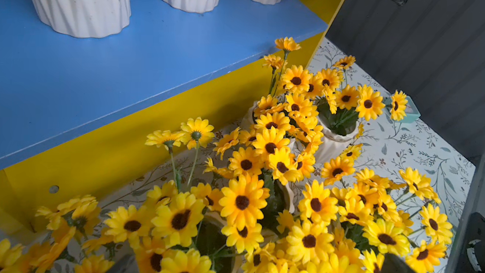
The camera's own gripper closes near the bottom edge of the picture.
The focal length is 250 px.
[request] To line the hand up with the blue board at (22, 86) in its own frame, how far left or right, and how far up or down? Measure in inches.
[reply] It's 8.0 in left and 0.8 in up.
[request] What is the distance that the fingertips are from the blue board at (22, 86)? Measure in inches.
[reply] About 9.8 in.
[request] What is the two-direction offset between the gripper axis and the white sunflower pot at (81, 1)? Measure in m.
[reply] Go 0.169 m left and 0.081 m up.
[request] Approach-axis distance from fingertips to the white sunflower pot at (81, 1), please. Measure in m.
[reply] Around 0.197 m to go.
